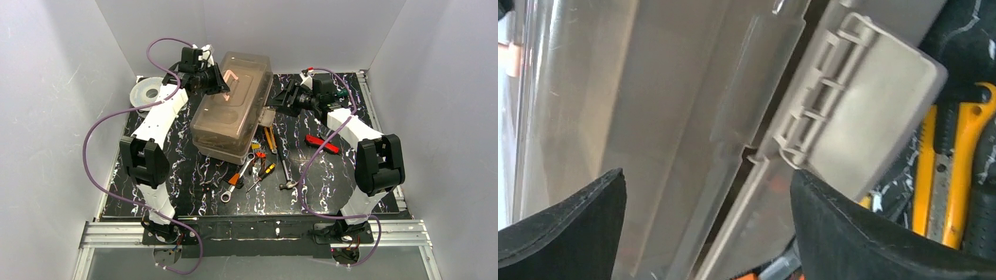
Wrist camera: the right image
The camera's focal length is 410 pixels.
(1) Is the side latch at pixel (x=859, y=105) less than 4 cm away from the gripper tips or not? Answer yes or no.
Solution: No.
